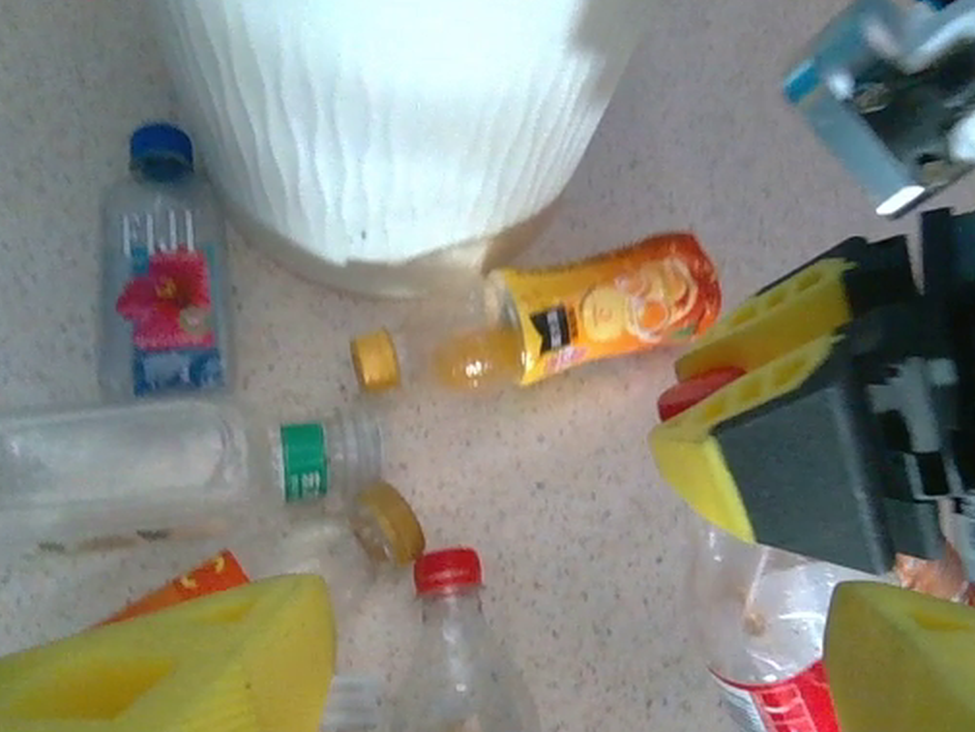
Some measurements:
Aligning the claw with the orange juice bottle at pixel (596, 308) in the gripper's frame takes 9 millimeters right and 92 millimeters down.
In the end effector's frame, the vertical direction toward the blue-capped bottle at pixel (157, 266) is down.
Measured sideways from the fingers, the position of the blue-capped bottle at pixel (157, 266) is 198 millimeters left.
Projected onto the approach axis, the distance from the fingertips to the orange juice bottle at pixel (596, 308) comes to 295 millimeters.
